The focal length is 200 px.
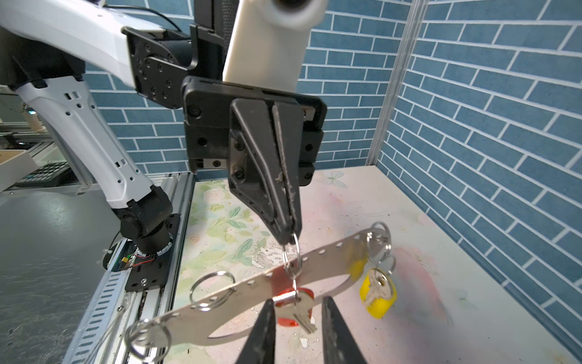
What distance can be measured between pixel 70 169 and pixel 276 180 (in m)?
0.867

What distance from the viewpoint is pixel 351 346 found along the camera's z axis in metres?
0.066

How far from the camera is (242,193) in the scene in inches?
5.38

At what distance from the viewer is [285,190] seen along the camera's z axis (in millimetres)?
107

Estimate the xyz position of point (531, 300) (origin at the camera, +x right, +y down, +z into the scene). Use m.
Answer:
(0.519, 0.225, 0.449)

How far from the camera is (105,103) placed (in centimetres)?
55.5

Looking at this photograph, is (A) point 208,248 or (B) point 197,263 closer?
(B) point 197,263

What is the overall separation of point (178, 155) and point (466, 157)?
859 millimetres

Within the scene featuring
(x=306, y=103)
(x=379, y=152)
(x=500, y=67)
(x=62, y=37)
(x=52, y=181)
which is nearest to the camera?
(x=306, y=103)

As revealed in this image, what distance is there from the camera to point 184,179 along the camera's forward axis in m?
0.685

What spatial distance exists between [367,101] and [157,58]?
731 mm

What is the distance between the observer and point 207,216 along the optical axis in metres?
0.570

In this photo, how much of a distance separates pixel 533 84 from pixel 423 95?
0.863 ft

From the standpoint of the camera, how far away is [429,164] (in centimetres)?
65.4

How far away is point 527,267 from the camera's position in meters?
0.451

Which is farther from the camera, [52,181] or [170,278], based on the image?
[52,181]

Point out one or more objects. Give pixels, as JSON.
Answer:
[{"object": "keyring", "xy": [229, 297]}, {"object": "yellow-tagged key", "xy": [377, 293]}, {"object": "silver ring", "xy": [298, 252]}, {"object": "red-tagged key", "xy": [299, 307]}]

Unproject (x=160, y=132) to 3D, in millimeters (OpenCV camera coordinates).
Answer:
(-417, -166, 630)
